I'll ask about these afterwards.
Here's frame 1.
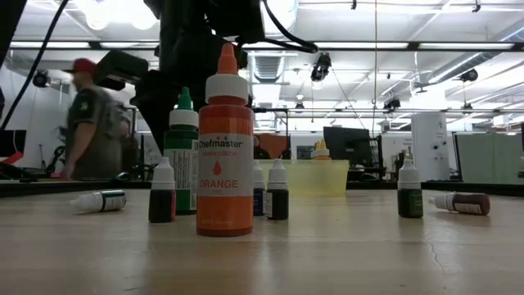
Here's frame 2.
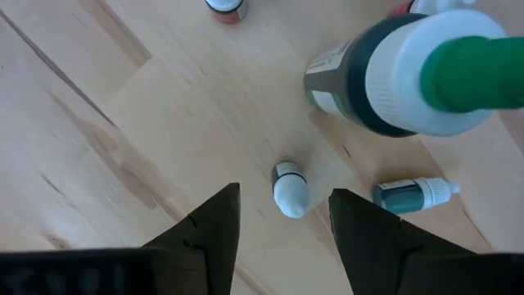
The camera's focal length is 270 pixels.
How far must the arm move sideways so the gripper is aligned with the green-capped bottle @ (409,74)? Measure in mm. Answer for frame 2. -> Looks like 21 mm right.
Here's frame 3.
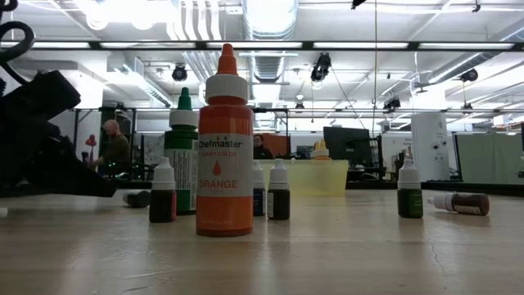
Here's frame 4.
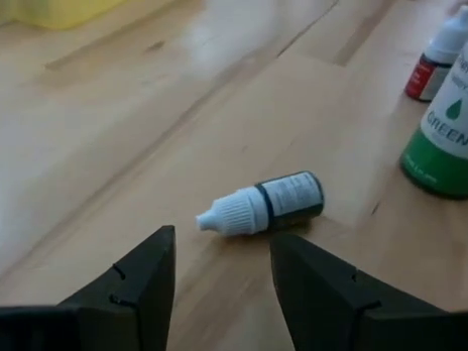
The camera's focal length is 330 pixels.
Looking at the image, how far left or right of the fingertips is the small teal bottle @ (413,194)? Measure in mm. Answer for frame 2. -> 73 mm right, more or less.
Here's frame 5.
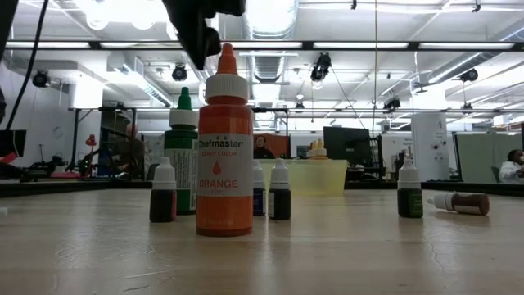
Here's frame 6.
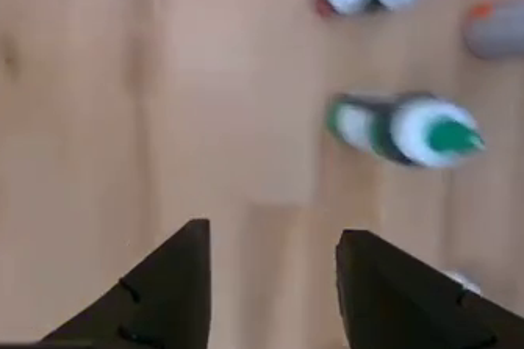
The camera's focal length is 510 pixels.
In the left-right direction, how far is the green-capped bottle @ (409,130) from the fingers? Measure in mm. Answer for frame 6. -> 64 mm right or so.
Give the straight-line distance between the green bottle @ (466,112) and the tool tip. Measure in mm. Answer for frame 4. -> I'd put it at 98 mm.
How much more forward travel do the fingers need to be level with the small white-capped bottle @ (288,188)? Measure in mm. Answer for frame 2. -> That'd be 16 mm.
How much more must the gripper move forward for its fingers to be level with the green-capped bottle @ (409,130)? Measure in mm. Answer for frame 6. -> 110 mm along the approach axis.
